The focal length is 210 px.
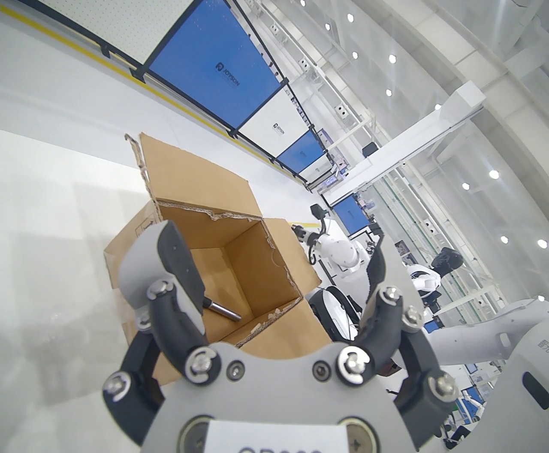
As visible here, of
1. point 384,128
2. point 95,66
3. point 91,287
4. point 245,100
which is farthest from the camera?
point 384,128

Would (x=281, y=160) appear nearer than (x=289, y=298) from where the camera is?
No

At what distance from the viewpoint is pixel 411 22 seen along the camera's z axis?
5.328 metres

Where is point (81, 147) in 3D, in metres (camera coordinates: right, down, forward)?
(-1.111, -0.443, 1.078)

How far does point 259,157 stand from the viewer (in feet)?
12.696

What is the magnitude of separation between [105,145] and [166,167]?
4.366ft

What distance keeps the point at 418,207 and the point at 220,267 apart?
7.769 m

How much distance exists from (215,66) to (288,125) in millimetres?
1640

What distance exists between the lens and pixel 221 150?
8.696 ft

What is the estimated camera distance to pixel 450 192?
6.369 metres

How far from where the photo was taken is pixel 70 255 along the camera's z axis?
0.981 ft

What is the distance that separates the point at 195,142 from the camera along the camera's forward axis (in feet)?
7.163

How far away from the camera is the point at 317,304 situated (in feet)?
6.425

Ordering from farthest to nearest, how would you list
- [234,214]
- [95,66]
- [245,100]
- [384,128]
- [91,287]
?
[384,128] → [245,100] → [95,66] → [234,214] → [91,287]

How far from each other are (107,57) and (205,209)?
2408mm

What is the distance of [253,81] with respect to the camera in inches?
100.55

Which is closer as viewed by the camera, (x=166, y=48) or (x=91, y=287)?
(x=91, y=287)

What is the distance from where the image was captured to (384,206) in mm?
7047

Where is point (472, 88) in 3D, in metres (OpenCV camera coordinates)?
(5.054, -3.640, 4.862)

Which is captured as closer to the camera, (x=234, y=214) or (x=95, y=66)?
(x=234, y=214)

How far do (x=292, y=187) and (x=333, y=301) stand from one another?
124.55 inches

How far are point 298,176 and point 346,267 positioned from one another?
17.089 ft

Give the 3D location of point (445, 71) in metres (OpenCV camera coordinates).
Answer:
(4.765, -4.465, 5.421)
